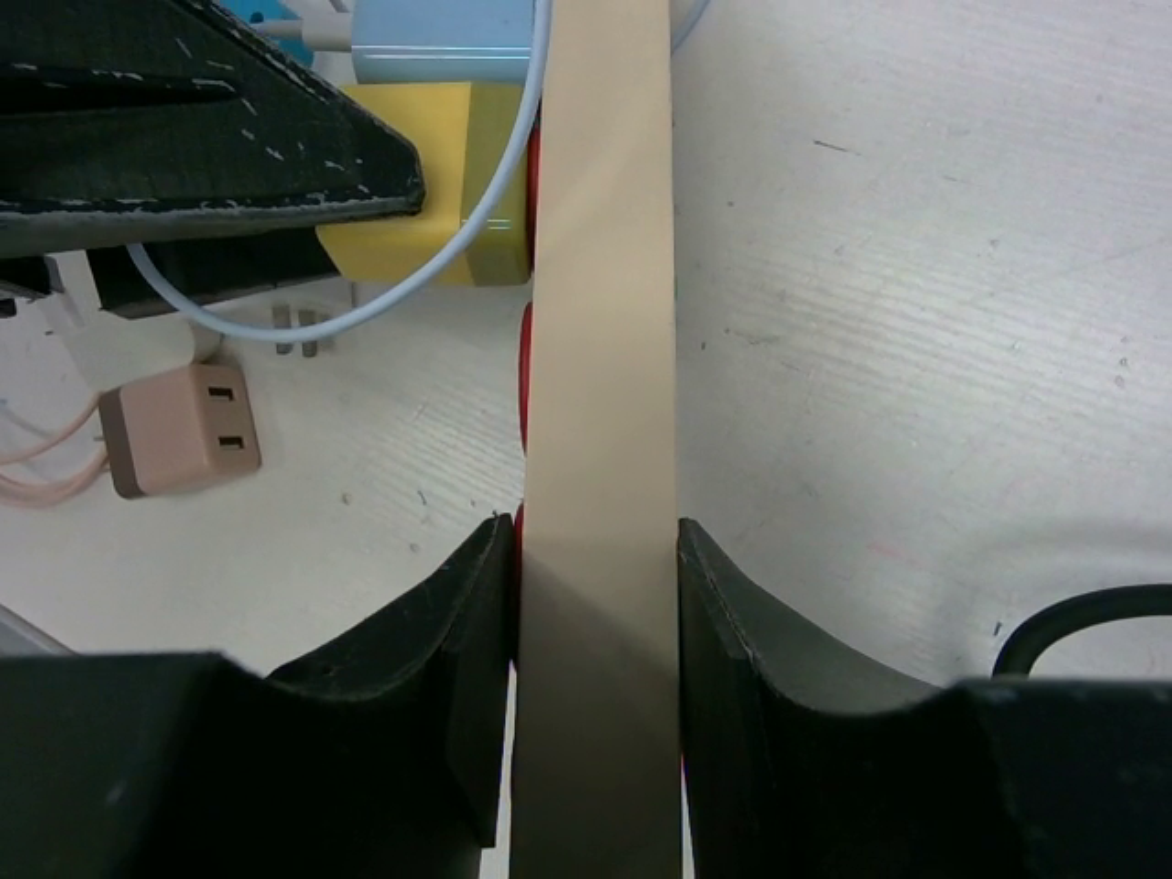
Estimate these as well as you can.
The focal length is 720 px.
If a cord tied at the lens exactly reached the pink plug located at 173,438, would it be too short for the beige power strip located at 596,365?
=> no
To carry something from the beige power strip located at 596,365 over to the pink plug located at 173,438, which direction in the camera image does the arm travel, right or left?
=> left
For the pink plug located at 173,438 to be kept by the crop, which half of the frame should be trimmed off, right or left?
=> right
